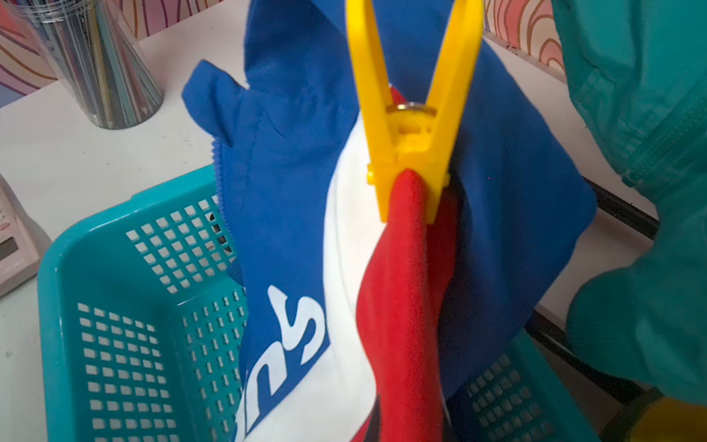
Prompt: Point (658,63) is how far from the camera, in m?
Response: Around 0.175 metres.

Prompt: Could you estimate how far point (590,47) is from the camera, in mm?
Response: Around 211 millimetres.

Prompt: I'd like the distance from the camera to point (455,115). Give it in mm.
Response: Around 81 millimetres.

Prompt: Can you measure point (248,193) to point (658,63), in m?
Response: Around 0.213 metres.

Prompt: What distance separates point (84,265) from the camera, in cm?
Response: Around 31.8 centimetres.

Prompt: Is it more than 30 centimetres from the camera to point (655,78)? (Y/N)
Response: N.

